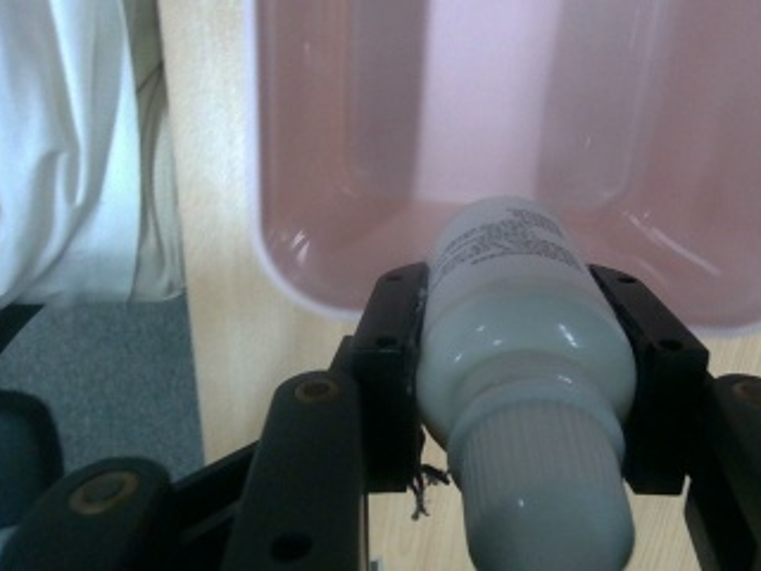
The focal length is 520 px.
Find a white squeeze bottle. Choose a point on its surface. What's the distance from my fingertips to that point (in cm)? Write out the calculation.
Where the fingertips would meet: pixel (494, 315), depth ≈ 11.2 cm
White squeeze bottle: pixel (526, 381), depth ≈ 6.6 cm
Forward = object depth − fingertip depth = 6.6 − 11.2 = -4.6 cm
Right of the fingertips ≈ 0.1 cm
Down from the fingertips ≈ 0.6 cm
Straight-line distance = √(forward² + right² + down²) = √((-4.6)² + 0.1² + 0.6²) = 4.6 cm
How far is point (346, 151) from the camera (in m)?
0.244
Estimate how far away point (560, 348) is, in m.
0.072
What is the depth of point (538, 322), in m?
0.072
